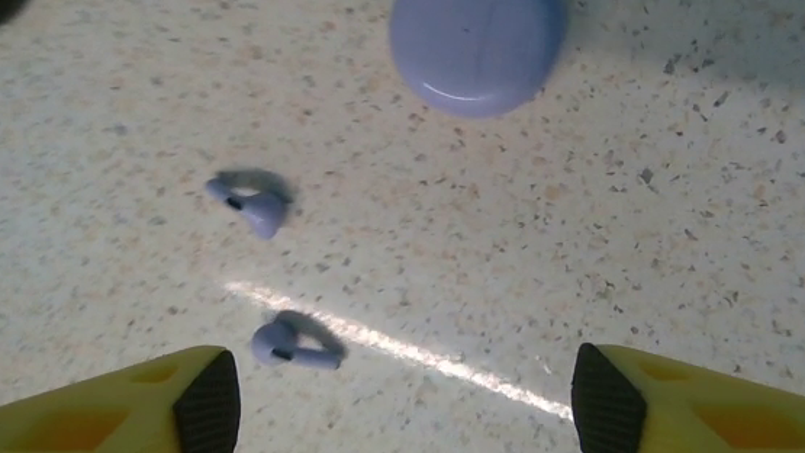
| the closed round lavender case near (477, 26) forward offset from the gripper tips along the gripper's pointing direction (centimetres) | 8.6 |
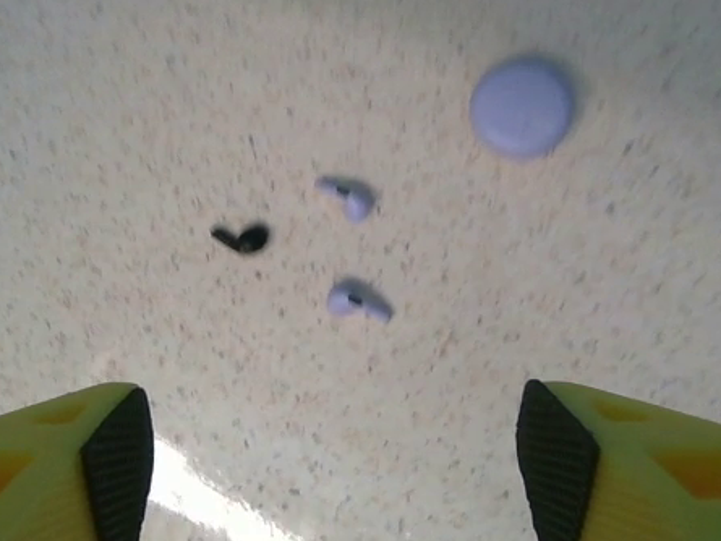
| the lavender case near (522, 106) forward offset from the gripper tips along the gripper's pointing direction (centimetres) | 22.2 |
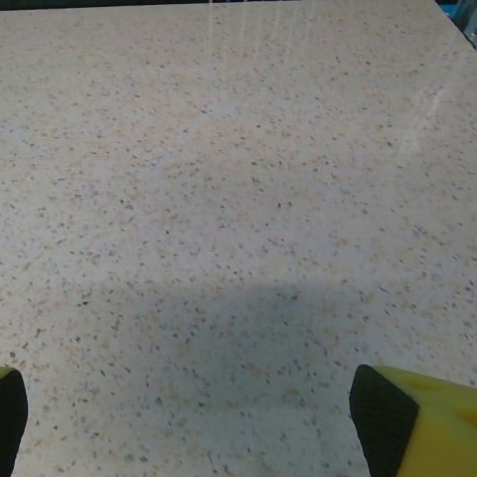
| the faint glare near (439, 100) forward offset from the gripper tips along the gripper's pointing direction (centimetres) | 25.2 |
